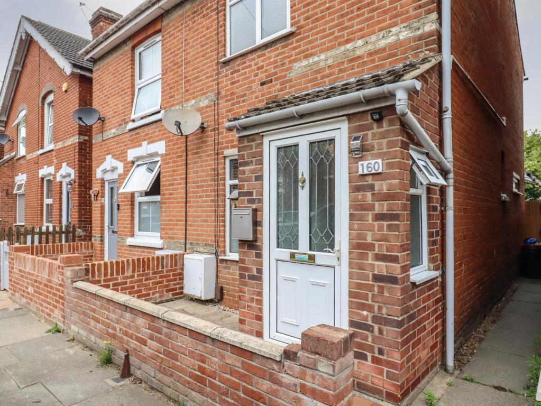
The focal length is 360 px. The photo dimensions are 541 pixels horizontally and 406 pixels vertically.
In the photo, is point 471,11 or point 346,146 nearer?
point 346,146

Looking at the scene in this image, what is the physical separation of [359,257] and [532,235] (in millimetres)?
12565

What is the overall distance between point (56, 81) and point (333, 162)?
11558 millimetres

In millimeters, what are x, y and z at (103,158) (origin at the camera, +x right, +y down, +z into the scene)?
(-4341, -1151, 9367)

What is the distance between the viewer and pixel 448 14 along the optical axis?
3.97 m

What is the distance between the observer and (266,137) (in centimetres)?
412

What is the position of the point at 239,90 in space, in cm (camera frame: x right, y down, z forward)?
(-52, -191, 608)

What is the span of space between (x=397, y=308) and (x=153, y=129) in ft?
20.9

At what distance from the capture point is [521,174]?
11.0 m

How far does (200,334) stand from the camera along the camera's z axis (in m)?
3.07

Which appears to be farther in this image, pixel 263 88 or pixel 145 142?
pixel 145 142

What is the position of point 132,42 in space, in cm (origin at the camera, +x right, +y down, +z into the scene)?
(-322, -375, 839)

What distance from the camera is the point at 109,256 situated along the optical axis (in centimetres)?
935

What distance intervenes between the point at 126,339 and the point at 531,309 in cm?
654

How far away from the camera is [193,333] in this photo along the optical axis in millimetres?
3139

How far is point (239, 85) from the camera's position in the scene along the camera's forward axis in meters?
6.09

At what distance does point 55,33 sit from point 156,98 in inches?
333

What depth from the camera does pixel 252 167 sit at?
167 inches

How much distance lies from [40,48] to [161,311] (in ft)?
43.3

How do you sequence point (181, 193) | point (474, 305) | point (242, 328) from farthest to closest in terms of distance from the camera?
point (181, 193) > point (474, 305) > point (242, 328)

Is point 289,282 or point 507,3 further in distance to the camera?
point 507,3

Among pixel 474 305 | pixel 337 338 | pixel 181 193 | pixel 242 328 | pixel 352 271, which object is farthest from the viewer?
pixel 181 193

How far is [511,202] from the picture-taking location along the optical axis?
29.3ft
